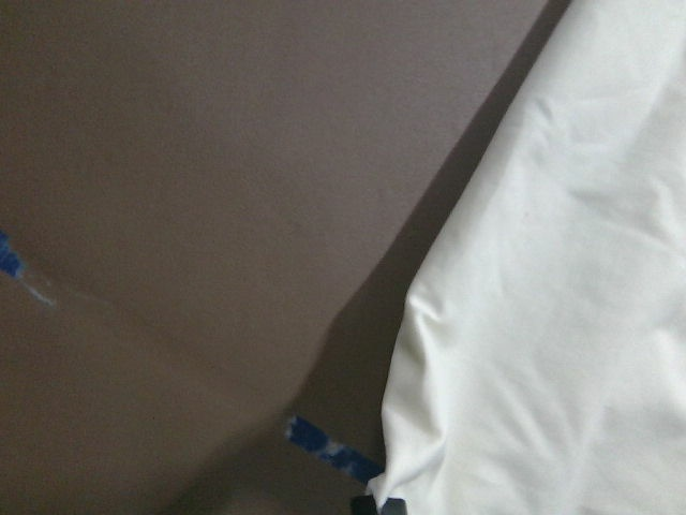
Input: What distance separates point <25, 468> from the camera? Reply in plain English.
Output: About 8.4 inches from the camera.
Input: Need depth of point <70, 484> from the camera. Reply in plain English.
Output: Point <70, 484> sits about 8.7 inches away.
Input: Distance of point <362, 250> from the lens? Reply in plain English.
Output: Roughly 9.5 inches from the viewpoint.
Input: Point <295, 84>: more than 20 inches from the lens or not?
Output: No.
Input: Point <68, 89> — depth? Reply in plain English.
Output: I'd say 7.6 inches.
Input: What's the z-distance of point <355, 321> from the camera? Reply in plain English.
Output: About 9.5 inches.
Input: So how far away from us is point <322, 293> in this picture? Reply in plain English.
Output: About 9.3 inches.
